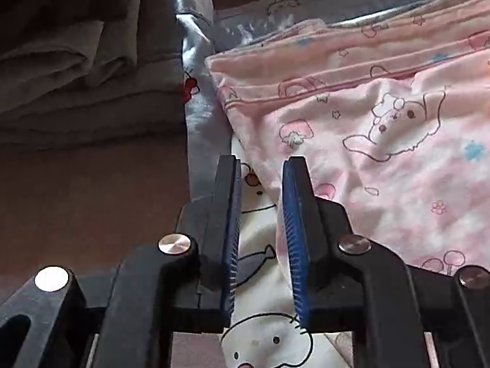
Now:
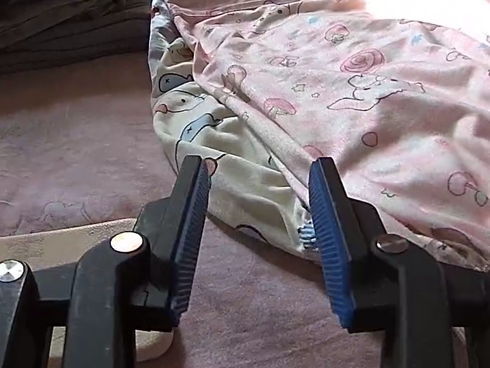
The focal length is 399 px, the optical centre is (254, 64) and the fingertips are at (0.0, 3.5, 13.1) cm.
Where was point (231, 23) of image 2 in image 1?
[324, 120]
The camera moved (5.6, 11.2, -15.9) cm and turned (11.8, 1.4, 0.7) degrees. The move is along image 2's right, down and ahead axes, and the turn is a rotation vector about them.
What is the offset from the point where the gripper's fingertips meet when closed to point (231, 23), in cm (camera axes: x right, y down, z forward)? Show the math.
In image 1: (324, 120)
Lens distortion: small
Corrected for the turn = (324, 120) rotated by (-11.8, -1.4, -0.7) degrees = (319, 206)
Disparity in y = 206 - 23 = 183 px
Pixels from centre = 206 - 64 = 142 px
Depth = (focal length * move down - pixels from centre * move ahead) / disparity = (399 * 11.2 - 142 * (-15.9)) / 183 = (4468.8 - (-2257.8)) / 183 = 6726.6 / 183 = 36.8 cm
Right of the camera = (x - centre x) * depth / focal length = (231 - 254) * 36.8 / 399 = -2.1 cm
Down from the camera = (y - centre y) * depth / focal length = (23 - 64) * 36.8 / 399 = -3.8 cm
Offset = (right, down, depth) - fingertips = (-2.1, -3.8, 36.8) - (0.0, 3.5, 13.1) = (-2.1, -7.3, 23.7) cm
Between the fingers? no
